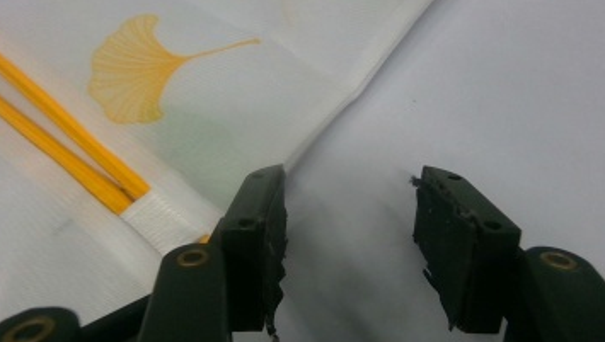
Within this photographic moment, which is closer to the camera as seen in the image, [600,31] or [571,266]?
[571,266]

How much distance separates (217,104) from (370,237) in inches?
2.98

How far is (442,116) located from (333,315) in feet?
0.278

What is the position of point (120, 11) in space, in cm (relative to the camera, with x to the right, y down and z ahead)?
(-8.5, -7.5, 17.6)

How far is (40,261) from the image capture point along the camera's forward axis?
0.107 m

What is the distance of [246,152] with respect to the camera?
0.127 metres

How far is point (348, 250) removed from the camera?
12.0cm

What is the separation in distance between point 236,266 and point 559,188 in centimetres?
11.6

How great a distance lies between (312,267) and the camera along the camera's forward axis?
10.7 centimetres

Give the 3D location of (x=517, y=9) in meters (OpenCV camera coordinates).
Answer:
(0.099, -0.075, 0.169)

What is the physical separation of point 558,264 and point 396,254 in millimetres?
43

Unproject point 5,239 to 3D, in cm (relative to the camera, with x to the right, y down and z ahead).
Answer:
(-8.8, 2.0, 11.2)

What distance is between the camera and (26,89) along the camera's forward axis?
151mm

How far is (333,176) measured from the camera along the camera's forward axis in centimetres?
11.8

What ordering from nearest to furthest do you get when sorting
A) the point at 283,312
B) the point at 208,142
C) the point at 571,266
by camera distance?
the point at 571,266, the point at 283,312, the point at 208,142

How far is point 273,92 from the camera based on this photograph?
0.475ft

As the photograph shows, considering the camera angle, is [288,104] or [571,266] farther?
[288,104]

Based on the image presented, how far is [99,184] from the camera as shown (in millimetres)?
121

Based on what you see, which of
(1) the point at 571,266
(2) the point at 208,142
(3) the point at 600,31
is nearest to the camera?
(1) the point at 571,266

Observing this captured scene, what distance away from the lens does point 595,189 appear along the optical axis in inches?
4.88

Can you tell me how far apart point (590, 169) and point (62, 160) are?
0.184m

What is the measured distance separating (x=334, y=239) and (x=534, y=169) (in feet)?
0.262
